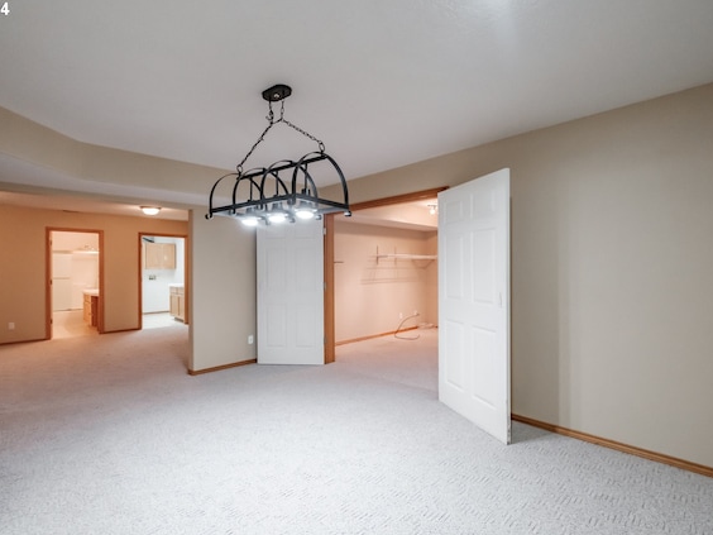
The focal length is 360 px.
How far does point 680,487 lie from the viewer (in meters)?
2.21

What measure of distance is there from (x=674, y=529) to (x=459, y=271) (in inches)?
82.6

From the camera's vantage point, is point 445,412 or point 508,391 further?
point 445,412

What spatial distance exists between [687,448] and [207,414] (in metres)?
3.74

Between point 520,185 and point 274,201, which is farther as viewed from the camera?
point 520,185

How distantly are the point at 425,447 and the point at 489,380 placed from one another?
2.47ft

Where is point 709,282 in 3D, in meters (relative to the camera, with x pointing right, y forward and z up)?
(2.29, 2.34, -0.10)

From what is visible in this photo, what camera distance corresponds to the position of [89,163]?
11.0 ft

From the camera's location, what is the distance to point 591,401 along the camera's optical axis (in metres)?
2.82

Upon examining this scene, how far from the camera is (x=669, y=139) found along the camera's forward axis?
2478 mm

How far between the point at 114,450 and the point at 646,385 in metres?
3.93

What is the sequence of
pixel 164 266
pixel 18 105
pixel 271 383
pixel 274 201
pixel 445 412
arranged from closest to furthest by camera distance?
pixel 274 201
pixel 18 105
pixel 445 412
pixel 271 383
pixel 164 266

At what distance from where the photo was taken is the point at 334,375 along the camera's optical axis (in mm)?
4600

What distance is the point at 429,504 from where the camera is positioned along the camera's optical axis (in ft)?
6.79

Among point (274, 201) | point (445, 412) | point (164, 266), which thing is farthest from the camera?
point (164, 266)

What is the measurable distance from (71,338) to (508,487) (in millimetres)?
7926

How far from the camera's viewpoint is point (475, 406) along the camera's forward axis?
3118mm

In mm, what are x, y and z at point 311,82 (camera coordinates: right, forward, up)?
(-280, 2258, 1152)

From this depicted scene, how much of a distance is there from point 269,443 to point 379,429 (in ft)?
2.96

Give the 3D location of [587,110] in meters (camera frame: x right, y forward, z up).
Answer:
(1.73, 2.71, 1.17)

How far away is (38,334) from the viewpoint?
6.62m

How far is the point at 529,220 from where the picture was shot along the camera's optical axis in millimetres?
3150
